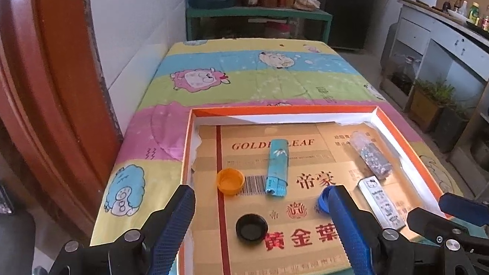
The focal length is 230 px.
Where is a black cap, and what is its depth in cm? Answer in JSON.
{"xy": [251, 228], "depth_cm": 20.4}
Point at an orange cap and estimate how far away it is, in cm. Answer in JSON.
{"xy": [230, 180], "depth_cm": 24.6}
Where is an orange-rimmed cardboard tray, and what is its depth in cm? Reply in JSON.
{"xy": [187, 155], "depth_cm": 25.1}
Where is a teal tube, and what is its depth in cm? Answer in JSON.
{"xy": [277, 167], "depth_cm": 25.9}
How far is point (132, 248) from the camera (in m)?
0.063
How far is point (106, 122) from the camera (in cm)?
25.7
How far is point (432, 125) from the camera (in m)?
1.182
